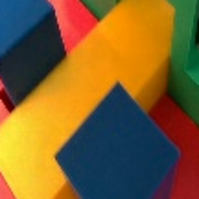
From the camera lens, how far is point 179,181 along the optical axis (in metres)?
0.146

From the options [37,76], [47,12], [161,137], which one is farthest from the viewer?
[37,76]

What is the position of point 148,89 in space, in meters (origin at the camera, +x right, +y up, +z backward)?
(0.025, 0.004, -0.143)

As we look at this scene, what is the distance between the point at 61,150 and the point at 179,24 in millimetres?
63

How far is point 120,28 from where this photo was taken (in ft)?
0.489

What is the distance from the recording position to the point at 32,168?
0.423ft

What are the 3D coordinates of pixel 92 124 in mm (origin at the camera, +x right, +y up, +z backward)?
(-2, -6, -102)

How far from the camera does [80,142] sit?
0.100 metres

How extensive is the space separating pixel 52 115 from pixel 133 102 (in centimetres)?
4.7

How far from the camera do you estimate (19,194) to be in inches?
4.96

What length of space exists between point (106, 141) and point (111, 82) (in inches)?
1.68

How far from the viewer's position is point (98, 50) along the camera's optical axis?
0.146 metres

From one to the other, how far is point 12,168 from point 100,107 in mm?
49

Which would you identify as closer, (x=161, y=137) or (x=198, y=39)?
(x=161, y=137)

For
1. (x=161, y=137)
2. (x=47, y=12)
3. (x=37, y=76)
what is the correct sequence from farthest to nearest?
(x=37, y=76)
(x=47, y=12)
(x=161, y=137)

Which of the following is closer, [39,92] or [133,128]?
[133,128]

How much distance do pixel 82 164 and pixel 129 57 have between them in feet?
0.189

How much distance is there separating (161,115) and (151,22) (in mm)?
39

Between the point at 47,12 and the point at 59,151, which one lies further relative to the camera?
the point at 47,12

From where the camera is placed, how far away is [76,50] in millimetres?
147

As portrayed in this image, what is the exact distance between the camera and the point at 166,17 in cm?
14.8

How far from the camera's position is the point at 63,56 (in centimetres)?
14.8

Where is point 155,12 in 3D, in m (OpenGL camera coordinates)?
(0.030, 0.035, -0.150)
